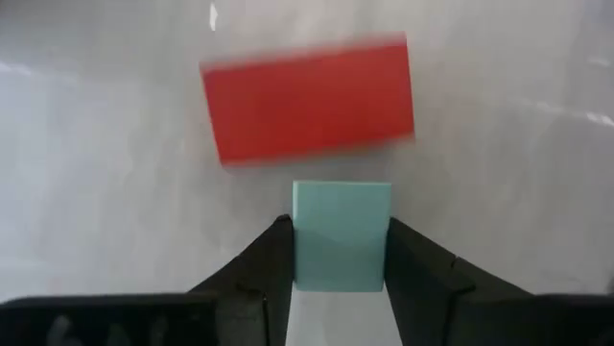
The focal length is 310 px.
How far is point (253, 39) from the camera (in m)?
0.10
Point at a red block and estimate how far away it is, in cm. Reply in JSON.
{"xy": [309, 101], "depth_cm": 9.1}
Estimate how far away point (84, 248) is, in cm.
11.1
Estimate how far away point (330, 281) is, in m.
0.10
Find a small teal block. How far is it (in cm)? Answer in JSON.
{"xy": [342, 235], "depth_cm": 9.7}
